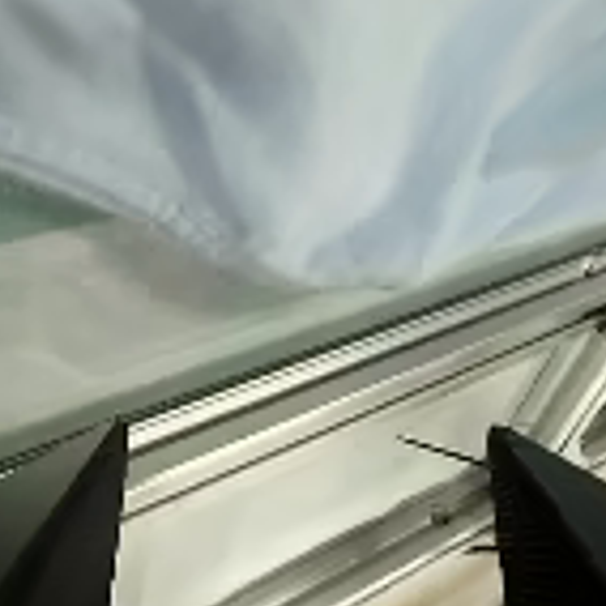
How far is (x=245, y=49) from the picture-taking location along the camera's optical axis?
0.547ft

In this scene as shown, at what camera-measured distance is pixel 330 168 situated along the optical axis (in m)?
0.203

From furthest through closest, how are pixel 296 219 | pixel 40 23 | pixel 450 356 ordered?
1. pixel 450 356
2. pixel 296 219
3. pixel 40 23

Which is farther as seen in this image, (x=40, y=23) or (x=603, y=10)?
(x=603, y=10)

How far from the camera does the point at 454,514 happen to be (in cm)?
42.5

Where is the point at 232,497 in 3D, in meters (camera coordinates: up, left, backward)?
(-0.054, 0.020, -0.286)

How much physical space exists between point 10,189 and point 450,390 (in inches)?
7.69

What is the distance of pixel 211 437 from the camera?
0.833 feet

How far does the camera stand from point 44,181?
16.1 centimetres

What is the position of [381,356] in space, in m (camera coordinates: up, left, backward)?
(-0.015, -0.022, -0.280)

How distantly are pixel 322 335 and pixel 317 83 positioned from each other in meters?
0.085

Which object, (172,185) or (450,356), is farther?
(450,356)

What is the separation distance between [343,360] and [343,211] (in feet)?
0.208

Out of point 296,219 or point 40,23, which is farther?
point 296,219

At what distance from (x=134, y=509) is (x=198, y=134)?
116mm

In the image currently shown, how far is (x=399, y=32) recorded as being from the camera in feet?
0.613

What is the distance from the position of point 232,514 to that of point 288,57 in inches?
6.25

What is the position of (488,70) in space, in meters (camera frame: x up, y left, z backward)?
(0.049, -0.039, -0.213)

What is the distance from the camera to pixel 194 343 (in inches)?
8.73

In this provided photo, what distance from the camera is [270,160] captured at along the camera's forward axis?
7.47 inches

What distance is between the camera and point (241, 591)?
345 millimetres

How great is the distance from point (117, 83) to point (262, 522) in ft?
0.614

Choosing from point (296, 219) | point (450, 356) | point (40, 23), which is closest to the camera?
point (40, 23)
